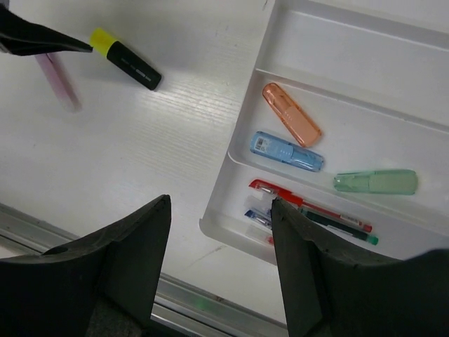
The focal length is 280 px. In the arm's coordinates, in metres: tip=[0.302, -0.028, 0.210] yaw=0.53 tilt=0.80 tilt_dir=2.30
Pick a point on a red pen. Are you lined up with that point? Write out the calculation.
Red pen: pixel (257, 184)
Going straight down, the gripper lands at: (257, 168)
Offset right in the image ≈ -0.001 m
Offset up in the image ≈ -0.019 m
Image right, in the arm's axes = (cos(yaw), sin(yaw)) = (cos(0.53), sin(0.53)) = (0.863, 0.506)
Image up, in the arm's axes = (-sin(yaw), cos(yaw)) = (-0.506, 0.863)
Move = offset right × image right + offset up × image up = -0.001 × (0.863, 0.506) + (-0.019) × (-0.506, 0.863) = (0.009, -0.017) m
Target = tip + move = (0.302, -0.028) + (0.009, -0.017) = (0.311, -0.045) m
Distance to move = √(0.009² + (-0.017)²) = 0.019 m
Lined up (within 0.02 m)? 0.019 < 0.02, so yes
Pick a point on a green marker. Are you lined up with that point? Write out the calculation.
Green marker: pixel (387, 182)
Going straight down, the gripper lands at: (257, 168)
Offset right in the image ≈ 0.142 m
Offset up in the image ≈ -0.010 m
Image right, in the arm's axes = (cos(yaw), sin(yaw)) = (cos(0.53), sin(0.53)) = (0.863, 0.506)
Image up, in the arm's axes = (-sin(yaw), cos(yaw)) = (-0.506, 0.863)
Move = offset right × image right + offset up × image up = 0.142 × (0.863, 0.506) + (-0.010) × (-0.506, 0.863) = (0.128, 0.063) m
Target = tip + move = (0.302, -0.028) + (0.128, 0.063) = (0.430, 0.035) m
Distance to move = √(0.128² + 0.063²) = 0.143 m
Lined up (within 0.02 m)? 0.143 ≥ 0.02, so no
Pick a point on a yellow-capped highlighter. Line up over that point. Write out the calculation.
Yellow-capped highlighter: pixel (103, 42)
Going straight down, the gripper lands at: (257, 168)
Offset right in the image ≈ -0.198 m
Offset up in the image ≈ 0.157 m
Image right, in the arm's axes = (cos(yaw), sin(yaw)) = (cos(0.53), sin(0.53)) = (0.863, 0.506)
Image up, in the arm's axes = (-sin(yaw), cos(yaw)) = (-0.506, 0.863)
Move = offset right × image right + offset up × image up = -0.198 × (0.863, 0.506) + 0.157 × (-0.506, 0.863) = (-0.250, 0.035) m
Target = tip + move = (0.302, -0.028) + (-0.250, 0.035) = (0.052, 0.007) m
Distance to move = √((-0.250)² + 0.035²) = 0.252 m
Lined up already (within 0.02 m)? 0.252 ≥ 0.02, so no
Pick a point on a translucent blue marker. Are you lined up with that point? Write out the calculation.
Translucent blue marker: pixel (267, 145)
Going straight down, the gripper lands at: (257, 168)
Offset right in the image ≈ 0.012 m
Offset up in the image ≈ 0.028 m
Image right, in the arm's axes = (cos(yaw), sin(yaw)) = (cos(0.53), sin(0.53)) = (0.863, 0.506)
Image up, in the arm's axes = (-sin(yaw), cos(yaw)) = (-0.506, 0.863)
Move = offset right × image right + offset up × image up = 0.012 × (0.863, 0.506) + 0.028 × (-0.506, 0.863) = (-0.004, 0.030) m
Target = tip + move = (0.302, -0.028) + (-0.004, 0.030) = (0.298, 0.002) m
Distance to move = √((-0.004)² + 0.030²) = 0.030 m
Lined up (within 0.02 m)? 0.030 ≥ 0.02, so no
